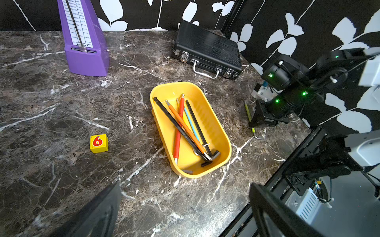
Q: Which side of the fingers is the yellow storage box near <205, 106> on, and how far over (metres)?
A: right by 0.053 metres
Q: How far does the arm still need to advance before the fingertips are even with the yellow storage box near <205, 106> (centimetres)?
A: 28.9 centimetres
